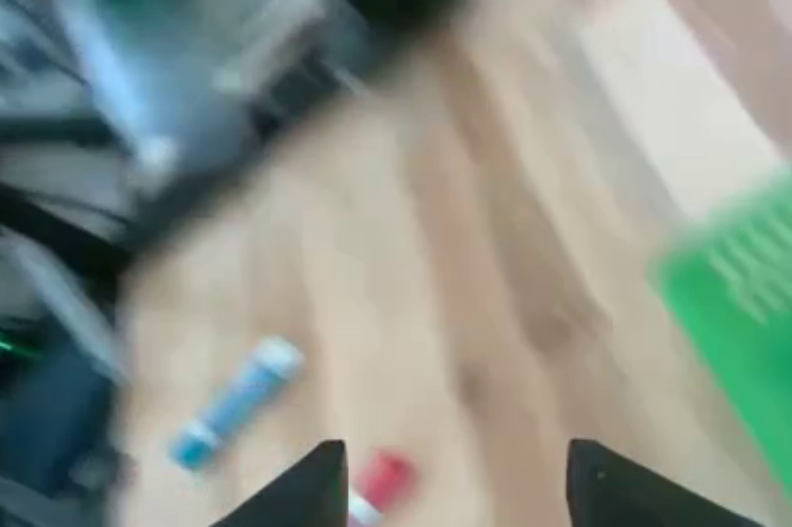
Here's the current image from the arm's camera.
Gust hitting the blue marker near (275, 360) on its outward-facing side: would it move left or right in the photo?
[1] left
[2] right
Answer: 2
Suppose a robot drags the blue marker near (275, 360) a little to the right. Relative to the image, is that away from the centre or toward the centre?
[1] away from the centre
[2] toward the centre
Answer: 2
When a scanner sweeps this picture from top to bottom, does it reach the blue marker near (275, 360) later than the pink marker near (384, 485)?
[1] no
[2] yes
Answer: 1
